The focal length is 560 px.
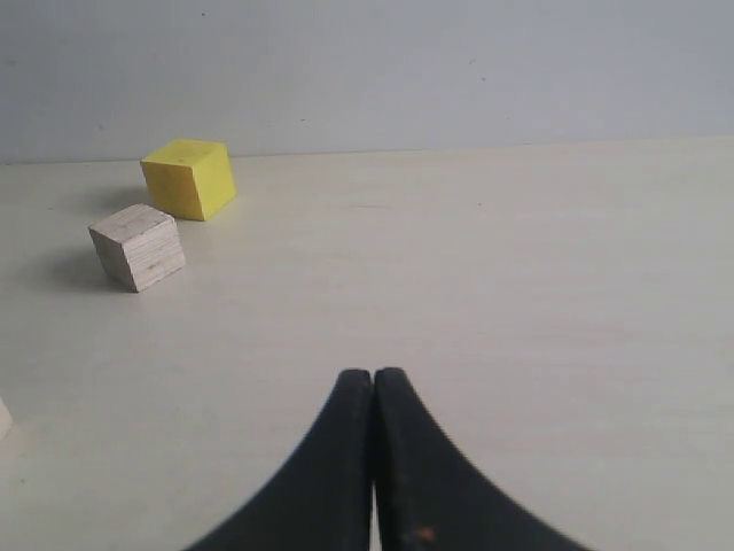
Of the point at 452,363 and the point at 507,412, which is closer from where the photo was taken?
the point at 507,412

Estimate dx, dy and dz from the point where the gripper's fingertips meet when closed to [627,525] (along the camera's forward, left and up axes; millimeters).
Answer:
(162, -129, -101)

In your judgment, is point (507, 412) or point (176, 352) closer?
point (507, 412)

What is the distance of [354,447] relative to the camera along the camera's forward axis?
0.086 m

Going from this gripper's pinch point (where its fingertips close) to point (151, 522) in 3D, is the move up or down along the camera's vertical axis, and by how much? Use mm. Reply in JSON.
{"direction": "down", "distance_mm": 108}

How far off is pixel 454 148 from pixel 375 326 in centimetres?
33.6

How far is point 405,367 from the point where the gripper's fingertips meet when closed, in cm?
26.5

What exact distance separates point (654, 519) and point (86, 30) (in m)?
0.686

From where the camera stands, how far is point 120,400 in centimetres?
37.4

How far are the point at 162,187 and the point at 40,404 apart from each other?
0.252 meters

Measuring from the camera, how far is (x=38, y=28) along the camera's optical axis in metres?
0.635

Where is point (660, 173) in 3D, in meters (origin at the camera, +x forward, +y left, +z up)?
(0.592, -0.306, 0.082)

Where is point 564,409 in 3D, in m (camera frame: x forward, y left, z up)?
(0.343, -0.121, -0.094)

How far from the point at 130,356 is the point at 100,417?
2.16 inches

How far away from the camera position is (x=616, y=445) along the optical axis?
32.0 centimetres

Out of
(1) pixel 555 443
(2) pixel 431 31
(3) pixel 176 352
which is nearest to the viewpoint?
(1) pixel 555 443

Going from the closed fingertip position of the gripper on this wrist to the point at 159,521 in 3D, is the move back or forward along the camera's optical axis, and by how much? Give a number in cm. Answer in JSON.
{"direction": "forward", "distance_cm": 18.0}

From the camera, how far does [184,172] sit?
54.4 centimetres

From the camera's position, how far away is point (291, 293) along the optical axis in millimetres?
460

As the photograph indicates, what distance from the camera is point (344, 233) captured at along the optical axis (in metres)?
0.534

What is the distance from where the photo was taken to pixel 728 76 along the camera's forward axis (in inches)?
24.29

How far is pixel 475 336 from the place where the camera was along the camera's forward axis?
1.317 ft

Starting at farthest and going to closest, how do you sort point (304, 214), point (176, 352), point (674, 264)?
point (304, 214) → point (674, 264) → point (176, 352)

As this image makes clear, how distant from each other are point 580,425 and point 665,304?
141 millimetres

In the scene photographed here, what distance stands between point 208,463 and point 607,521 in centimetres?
21.6

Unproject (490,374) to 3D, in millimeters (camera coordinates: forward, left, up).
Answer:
(370, -82, -79)

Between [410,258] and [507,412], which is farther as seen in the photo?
[410,258]
